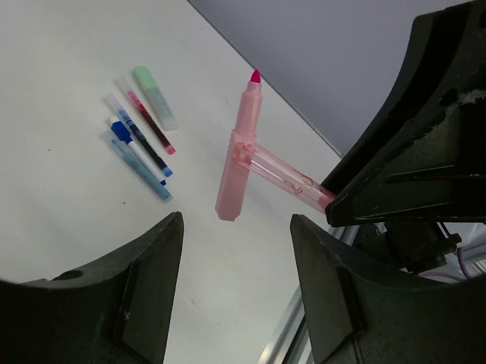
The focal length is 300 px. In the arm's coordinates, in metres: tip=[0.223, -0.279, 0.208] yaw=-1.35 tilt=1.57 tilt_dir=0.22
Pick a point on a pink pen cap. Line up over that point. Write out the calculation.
Pink pen cap: pixel (231, 187)
Spot straight below the gripper: (134, 319)
Gap right in the picture: about -0.010 m (as if seen from straight overhead; perspective puts the point's pixel right of the landing spot)
Gap up in the picture: about 0.014 m
Picture right, in the arm's axes = (cos(yaw), sin(yaw)) = (cos(-1.35), sin(-1.35)) = (0.219, -0.976)
Picture up, in the arm's axes = (-sin(yaw), cos(yaw)) = (0.976, 0.219)
Move = gap right * picture right + gap up * picture up = -0.010 * (0.219, -0.976) + 0.014 * (0.976, 0.219) = (0.011, 0.013) m
Target = tip + move = (0.223, -0.279) + (0.011, 0.013) = (0.234, -0.266) m
Distance to move = sqrt(0.011^2 + 0.013^2) = 0.017 m
Already lined up (within 0.02 m)? 0.017 < 0.02, so yes
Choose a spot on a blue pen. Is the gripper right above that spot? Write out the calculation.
Blue pen: pixel (114, 102)
Spot straight below the gripper: (134, 319)
Gap right in the picture: about -0.096 m
Gap up in the picture: about 0.259 m
Picture right, in the arm's axes = (cos(yaw), sin(yaw)) = (cos(-1.35), sin(-1.35)) = (0.219, -0.976)
Picture up, in the arm's axes = (-sin(yaw), cos(yaw)) = (0.976, 0.219)
Move = gap right * picture right + gap up * picture up = -0.096 * (0.219, -0.976) + 0.259 * (0.976, 0.219) = (0.232, 0.150) m
Target = tip + move = (0.223, -0.279) + (0.232, 0.150) = (0.455, -0.129) m
Distance to move = sqrt(0.232^2 + 0.150^2) = 0.276 m
Lined up (within 0.02 m)? 0.276 >= 0.02, so no
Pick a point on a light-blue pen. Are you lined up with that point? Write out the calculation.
Light-blue pen: pixel (118, 147)
Spot straight below the gripper: (134, 319)
Gap right in the picture: about -0.070 m
Gap up in the picture: about 0.192 m
Picture right, in the arm's axes = (cos(yaw), sin(yaw)) = (cos(-1.35), sin(-1.35)) = (0.219, -0.976)
Picture up, in the arm's axes = (-sin(yaw), cos(yaw)) = (0.976, 0.219)
Move = gap right * picture right + gap up * picture up = -0.070 * (0.219, -0.976) + 0.192 * (0.976, 0.219) = (0.172, 0.110) m
Target = tip + move = (0.223, -0.279) + (0.172, 0.110) = (0.395, -0.169) m
Distance to move = sqrt(0.172^2 + 0.110^2) = 0.204 m
Lined up (within 0.02 m)? 0.204 >= 0.02, so no
